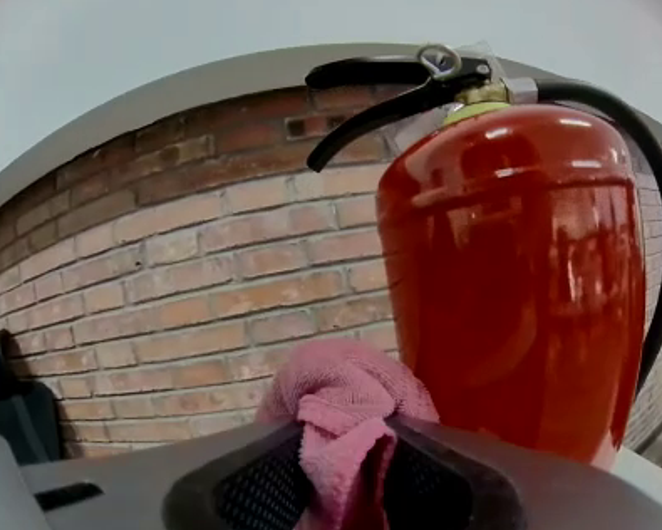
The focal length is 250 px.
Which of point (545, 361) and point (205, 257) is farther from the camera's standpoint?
point (205, 257)

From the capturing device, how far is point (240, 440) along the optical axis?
68 mm

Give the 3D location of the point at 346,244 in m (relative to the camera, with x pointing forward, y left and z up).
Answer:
(0.449, -0.026, 0.037)

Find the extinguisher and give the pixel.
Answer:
(512, 287)

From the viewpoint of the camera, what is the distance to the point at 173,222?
0.436 m

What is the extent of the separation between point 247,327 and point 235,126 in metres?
0.373

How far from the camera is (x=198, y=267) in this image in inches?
17.18

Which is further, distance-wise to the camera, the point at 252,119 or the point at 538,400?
the point at 252,119

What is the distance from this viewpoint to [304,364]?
98 millimetres

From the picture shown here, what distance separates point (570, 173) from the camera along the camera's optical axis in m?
0.064

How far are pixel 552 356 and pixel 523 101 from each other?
12.5 cm

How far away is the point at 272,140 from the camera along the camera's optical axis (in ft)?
1.465

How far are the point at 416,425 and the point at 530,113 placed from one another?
124mm

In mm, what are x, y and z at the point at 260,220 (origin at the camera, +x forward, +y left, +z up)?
(443, 124, 79)

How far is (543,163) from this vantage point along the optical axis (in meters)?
0.068

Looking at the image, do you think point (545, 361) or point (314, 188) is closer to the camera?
point (545, 361)

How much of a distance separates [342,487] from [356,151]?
48.2 cm

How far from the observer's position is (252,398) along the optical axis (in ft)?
1.419
